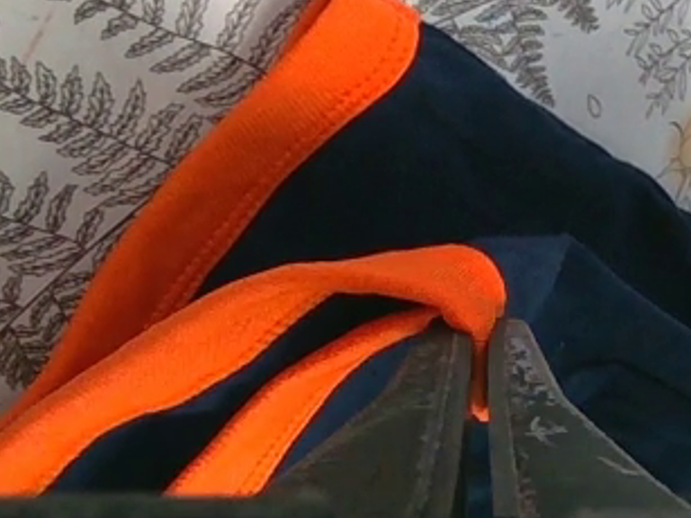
Operator: Depth estimate for the spot at pixel (658, 246), please. Report lengths in mm. Use a full sentence.
Robot: In camera coordinates, the spot at pixel (658, 246) has a depth of 230 mm.
Operator: Does the spot at pixel (626, 242) appear deeper in the image than the spot at pixel (437, 343)?
Robot: yes
Operator: Check if the spot at pixel (424, 467) is closer to camera than the spot at pixel (608, 411).
Robot: yes
Operator: What distance is the spot at pixel (316, 485) from the camera at? Report lengths in mm. Use a full sentence.
Robot: In camera coordinates, the spot at pixel (316, 485) has a depth of 85 mm.
Operator: Please compute the straight-line distance between the spot at pixel (608, 411) and the spot at pixel (626, 242). Report lengths in mm. Use a full sentence.
Robot: In the real scene, the spot at pixel (608, 411) and the spot at pixel (626, 242) are separated by 40 mm, point to point.
